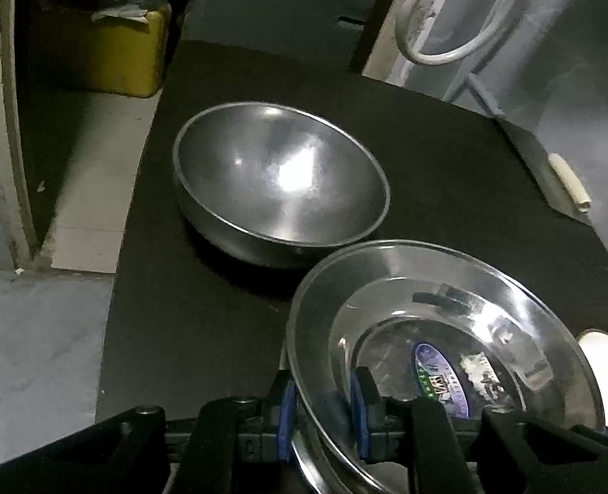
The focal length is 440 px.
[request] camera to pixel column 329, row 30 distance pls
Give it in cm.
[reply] I'd say 105.0 cm.
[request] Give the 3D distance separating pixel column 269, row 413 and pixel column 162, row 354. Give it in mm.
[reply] I'd say 120 mm.
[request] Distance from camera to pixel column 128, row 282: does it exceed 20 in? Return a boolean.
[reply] false
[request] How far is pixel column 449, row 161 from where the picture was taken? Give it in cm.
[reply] Approximately 42.0 cm.
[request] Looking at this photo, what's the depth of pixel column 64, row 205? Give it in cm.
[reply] 117.7 cm, roughly.
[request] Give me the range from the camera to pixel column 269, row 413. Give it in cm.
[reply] About 10.0 cm.
